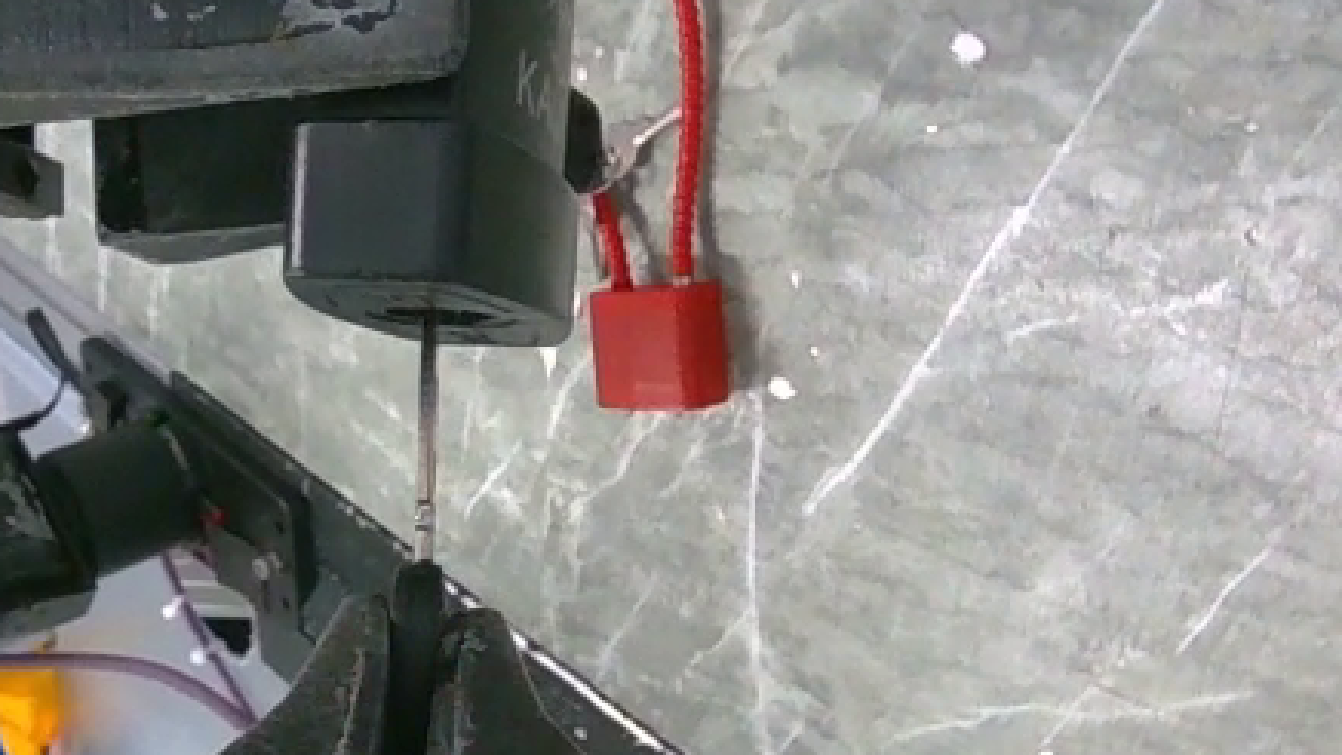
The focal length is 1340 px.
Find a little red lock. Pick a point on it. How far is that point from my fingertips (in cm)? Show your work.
Where the fingertips would meet: pixel (436, 625), depth ≈ 14.9 cm
Little red lock: pixel (658, 326), depth ≈ 32.8 cm
Ahead = object depth − fingertip depth = 32.8 − 14.9 = 17.9 cm
Right of the fingertips ≈ 4.8 cm
Down from the fingertips ≈ -5.1 cm
Total distance = √(ahead² + right² + down²) = √(17.9² + 4.8² + (-5.1)²) = 19.2 cm
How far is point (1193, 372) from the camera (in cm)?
24.6
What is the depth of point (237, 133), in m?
0.194
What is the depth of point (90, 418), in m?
0.680
